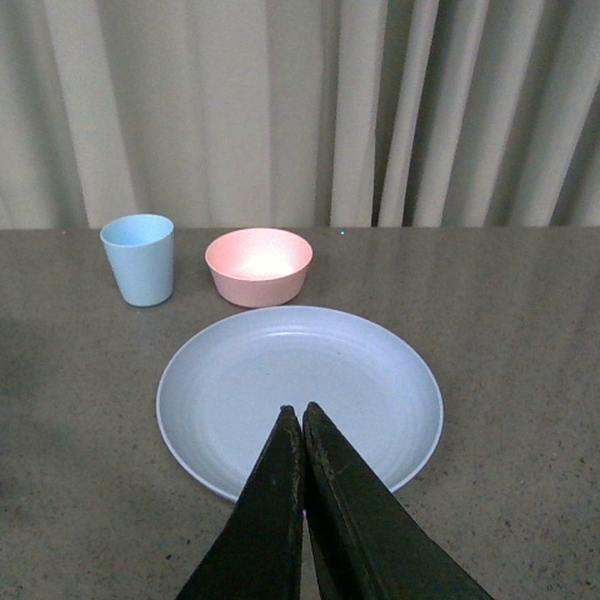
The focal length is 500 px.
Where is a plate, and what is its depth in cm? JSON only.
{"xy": [265, 359], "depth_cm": 45.8}
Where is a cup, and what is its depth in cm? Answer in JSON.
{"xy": [126, 246], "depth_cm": 49.0}
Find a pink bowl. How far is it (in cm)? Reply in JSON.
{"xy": [260, 263], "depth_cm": 59.9}
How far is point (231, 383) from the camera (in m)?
0.432
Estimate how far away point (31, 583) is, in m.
0.300
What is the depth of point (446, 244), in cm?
65.7
